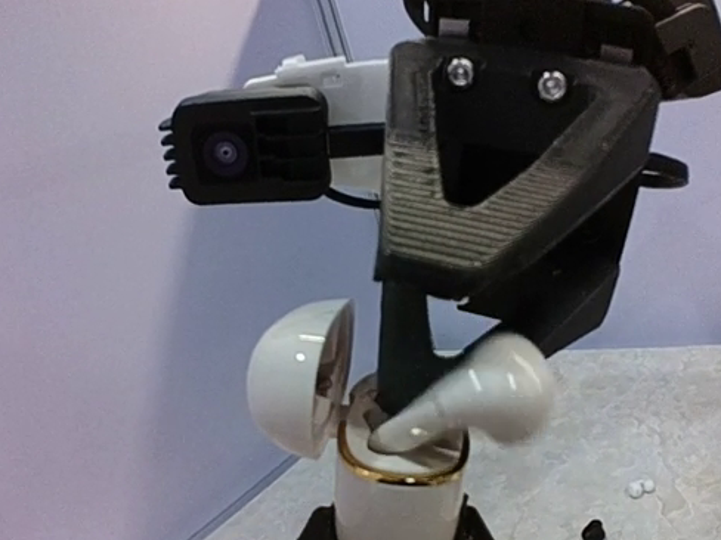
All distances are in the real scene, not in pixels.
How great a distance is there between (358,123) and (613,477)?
0.489 m

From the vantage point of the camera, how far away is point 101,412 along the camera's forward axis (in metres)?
0.537

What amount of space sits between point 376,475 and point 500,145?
0.251 feet

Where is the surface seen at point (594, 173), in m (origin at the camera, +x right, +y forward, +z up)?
(0.040, 0.079, 0.017)

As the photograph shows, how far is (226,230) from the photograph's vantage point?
70.7 centimetres

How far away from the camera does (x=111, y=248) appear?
1.874 feet

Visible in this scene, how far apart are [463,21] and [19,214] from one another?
549 millimetres

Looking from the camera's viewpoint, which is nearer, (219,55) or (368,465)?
(368,465)

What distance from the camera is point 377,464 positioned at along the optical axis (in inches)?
2.86

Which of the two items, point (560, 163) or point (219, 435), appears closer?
point (560, 163)

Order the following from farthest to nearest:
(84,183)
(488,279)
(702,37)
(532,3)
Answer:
(84,183) → (702,37) → (532,3) → (488,279)

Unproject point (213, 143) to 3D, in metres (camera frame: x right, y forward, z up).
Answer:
(-0.046, 0.149, 0.039)

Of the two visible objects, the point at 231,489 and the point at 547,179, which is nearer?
the point at 547,179

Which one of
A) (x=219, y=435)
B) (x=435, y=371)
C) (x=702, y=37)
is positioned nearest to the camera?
(x=435, y=371)

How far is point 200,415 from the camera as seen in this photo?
641 millimetres

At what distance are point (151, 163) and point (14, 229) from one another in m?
0.206

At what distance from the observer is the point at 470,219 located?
2.84 inches

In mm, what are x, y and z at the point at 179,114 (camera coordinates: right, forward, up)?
(-56, 143, 48)

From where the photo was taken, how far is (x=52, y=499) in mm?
470

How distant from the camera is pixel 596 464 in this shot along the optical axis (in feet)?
1.617

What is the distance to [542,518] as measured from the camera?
17.62 inches

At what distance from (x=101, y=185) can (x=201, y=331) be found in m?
0.235

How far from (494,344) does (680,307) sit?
792 mm
